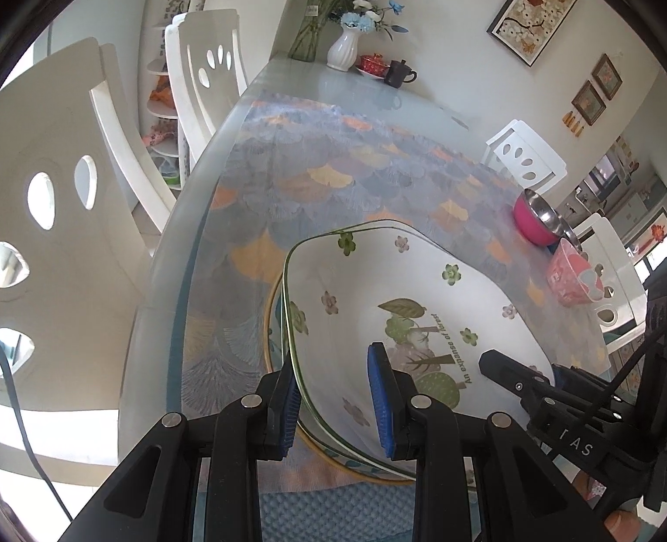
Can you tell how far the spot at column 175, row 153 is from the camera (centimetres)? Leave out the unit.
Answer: 80.2
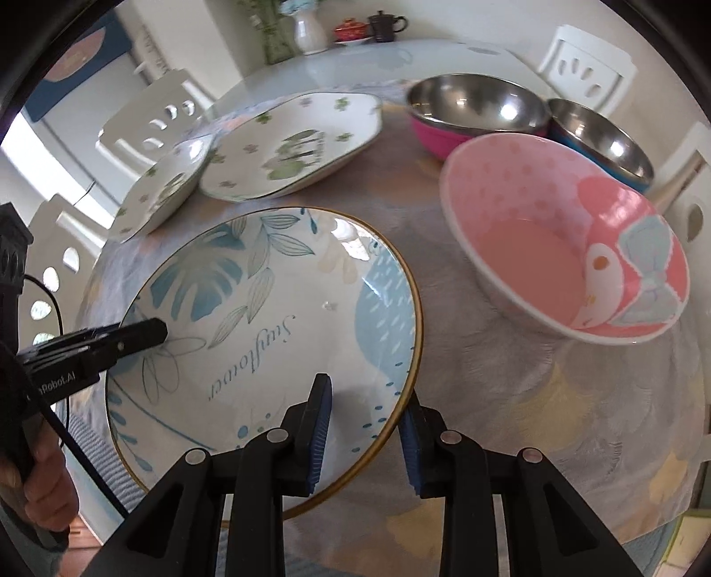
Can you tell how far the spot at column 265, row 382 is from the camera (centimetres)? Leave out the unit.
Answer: 13.7
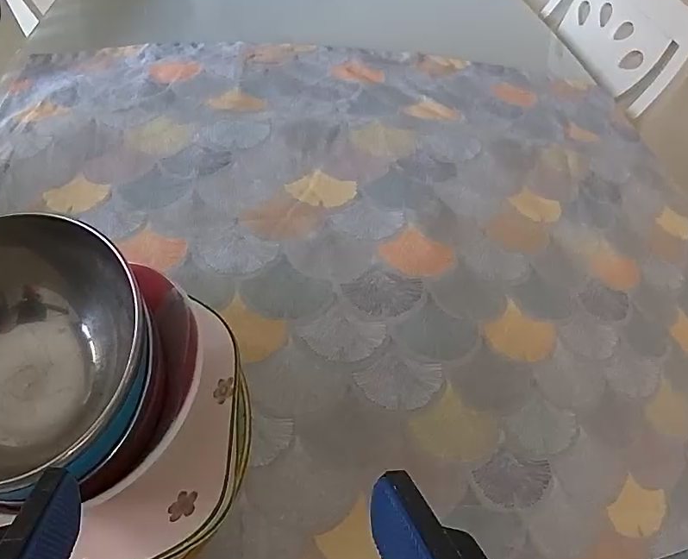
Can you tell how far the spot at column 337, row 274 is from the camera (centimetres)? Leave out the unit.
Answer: 36.9
